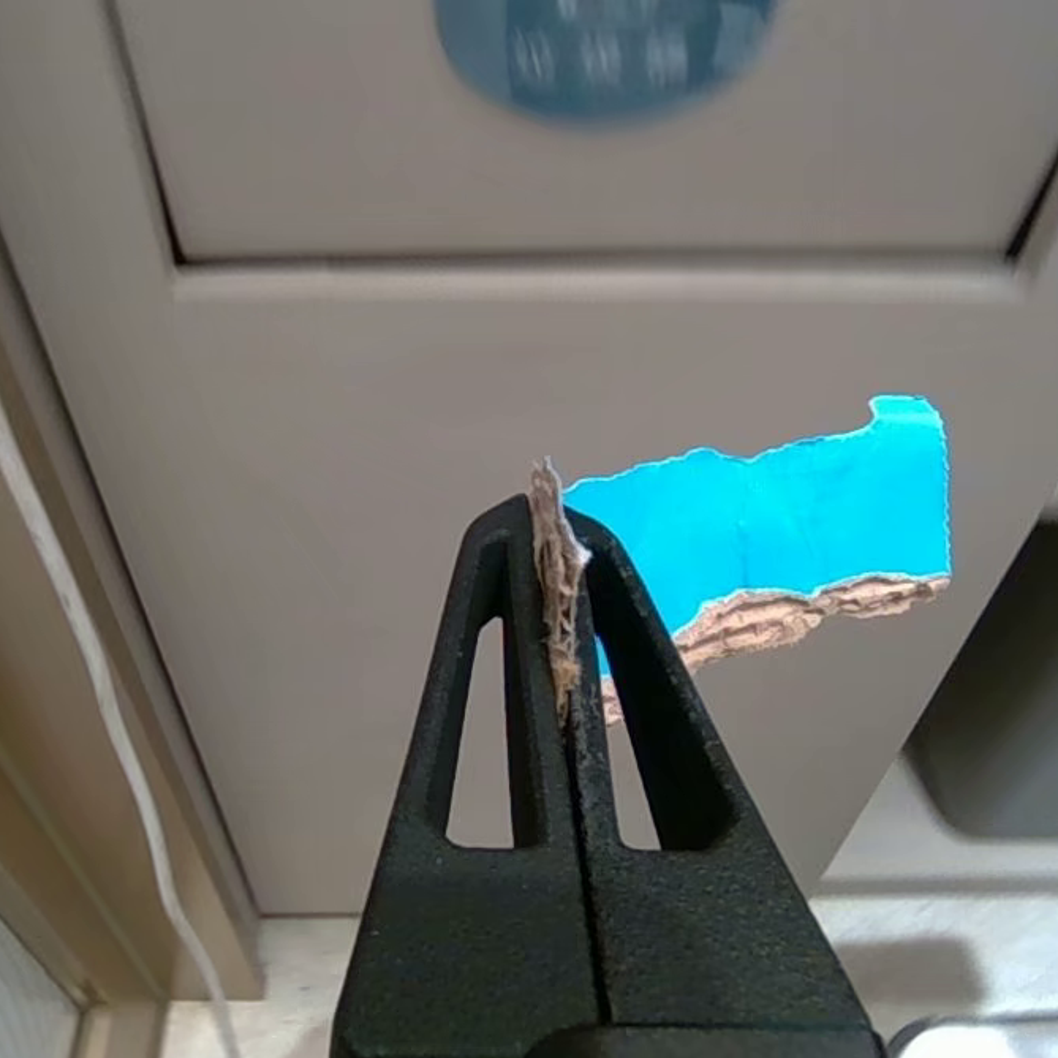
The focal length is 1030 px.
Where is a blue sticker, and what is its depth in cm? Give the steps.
Position in the image: (585, 60)
Opposite edges: (451, 62), (751, 62)
Apparent size = 751 - 451 = 300 px
Real size: about 8.9 cm
Distance from the camera = focal length * real size / apparent size = 1030 * 8.9 / 300 = 30.6 cm
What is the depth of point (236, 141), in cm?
32.5
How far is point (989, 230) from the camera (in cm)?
34.8
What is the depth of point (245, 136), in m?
0.32
